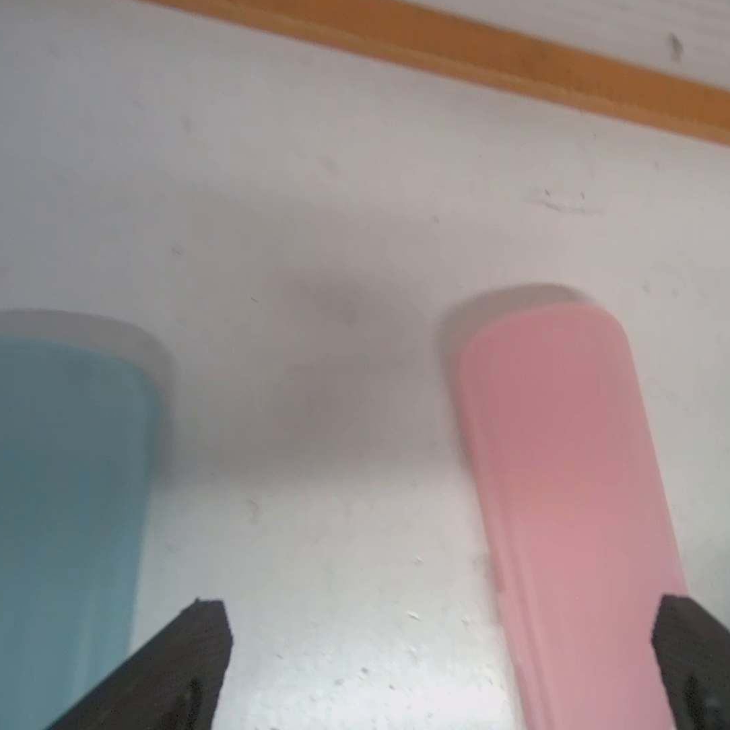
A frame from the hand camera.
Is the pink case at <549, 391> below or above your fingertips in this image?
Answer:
The pink case at <549, 391> appears above the fingertips in the image.
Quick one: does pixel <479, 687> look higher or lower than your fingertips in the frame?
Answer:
In the frame, pixel <479, 687> appears lower than the fingertips.
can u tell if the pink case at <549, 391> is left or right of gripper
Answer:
Pretty sure it's right.
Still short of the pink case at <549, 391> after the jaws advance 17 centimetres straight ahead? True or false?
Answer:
false
